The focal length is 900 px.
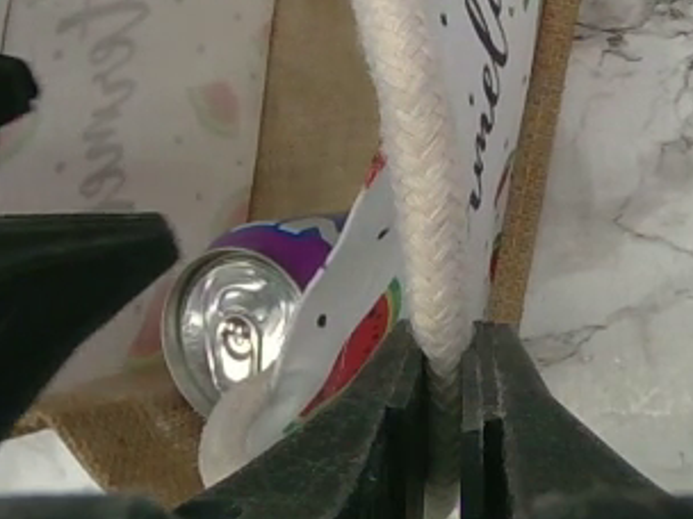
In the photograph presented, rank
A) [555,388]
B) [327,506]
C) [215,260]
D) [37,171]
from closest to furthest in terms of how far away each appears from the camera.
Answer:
[327,506] < [215,260] < [37,171] < [555,388]

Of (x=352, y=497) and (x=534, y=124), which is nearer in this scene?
(x=352, y=497)

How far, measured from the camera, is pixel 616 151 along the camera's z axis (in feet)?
1.047

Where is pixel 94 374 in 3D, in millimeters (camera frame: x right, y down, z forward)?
(-86, 40, 332)

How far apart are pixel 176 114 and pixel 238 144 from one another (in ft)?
0.117

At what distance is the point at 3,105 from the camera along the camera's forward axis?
0.226 meters

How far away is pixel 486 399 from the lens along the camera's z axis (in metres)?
0.107

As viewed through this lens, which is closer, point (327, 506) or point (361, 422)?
point (327, 506)

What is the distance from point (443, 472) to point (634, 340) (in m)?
0.216

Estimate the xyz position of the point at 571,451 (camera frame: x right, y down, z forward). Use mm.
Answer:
(23, 19, 89)

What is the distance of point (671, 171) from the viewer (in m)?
0.309

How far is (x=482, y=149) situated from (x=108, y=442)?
12.8 centimetres

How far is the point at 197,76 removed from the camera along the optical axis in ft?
1.169

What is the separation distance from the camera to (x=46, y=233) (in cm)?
17.4

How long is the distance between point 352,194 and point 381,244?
0.158 m

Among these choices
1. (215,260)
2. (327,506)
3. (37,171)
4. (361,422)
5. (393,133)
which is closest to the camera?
(327,506)

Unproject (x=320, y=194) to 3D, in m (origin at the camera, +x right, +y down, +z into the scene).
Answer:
(-0.010, -0.027, 0.382)

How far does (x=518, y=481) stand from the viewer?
0.267ft

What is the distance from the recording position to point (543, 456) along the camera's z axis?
88mm

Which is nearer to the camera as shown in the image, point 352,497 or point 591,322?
point 352,497

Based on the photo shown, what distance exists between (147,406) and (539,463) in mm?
206

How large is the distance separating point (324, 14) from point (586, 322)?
0.165 meters

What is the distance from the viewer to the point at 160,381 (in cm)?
29.9
